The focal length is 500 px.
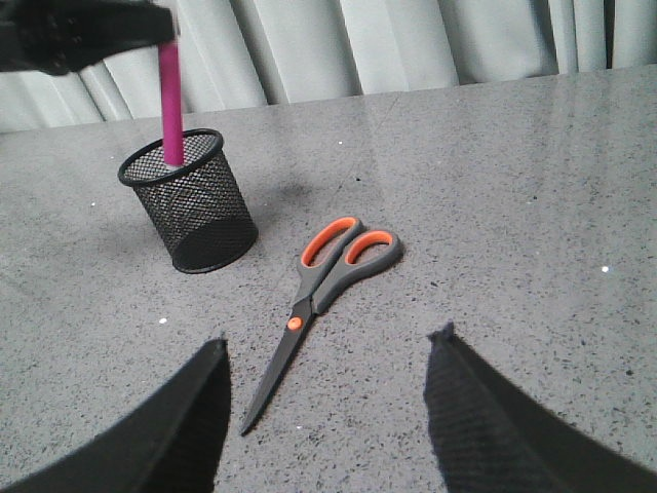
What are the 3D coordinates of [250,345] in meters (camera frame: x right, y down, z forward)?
(-0.057, 0.077, 0.352)

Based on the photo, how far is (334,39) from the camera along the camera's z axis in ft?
2.23

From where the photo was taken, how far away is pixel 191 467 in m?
0.08

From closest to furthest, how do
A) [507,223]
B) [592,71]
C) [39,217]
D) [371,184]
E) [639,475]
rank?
[639,475]
[507,223]
[371,184]
[592,71]
[39,217]

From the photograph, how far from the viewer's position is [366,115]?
0.64 metres

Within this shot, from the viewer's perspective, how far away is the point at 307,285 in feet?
1.23

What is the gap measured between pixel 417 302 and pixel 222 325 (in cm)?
14.6

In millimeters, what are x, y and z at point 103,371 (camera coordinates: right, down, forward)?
(-167, 98, 368)

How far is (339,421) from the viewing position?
28.3cm

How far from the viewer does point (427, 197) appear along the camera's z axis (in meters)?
0.45

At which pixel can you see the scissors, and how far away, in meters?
(319, 296), 0.363 meters

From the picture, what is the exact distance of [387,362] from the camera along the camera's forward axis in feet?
1.01

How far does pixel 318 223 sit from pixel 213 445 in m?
0.37

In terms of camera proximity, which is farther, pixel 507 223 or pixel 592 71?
pixel 592 71

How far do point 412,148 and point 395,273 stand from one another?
0.667 ft

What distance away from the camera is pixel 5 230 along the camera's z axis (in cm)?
62.9

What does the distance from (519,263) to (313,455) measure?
189mm

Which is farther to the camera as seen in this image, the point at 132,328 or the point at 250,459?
the point at 132,328
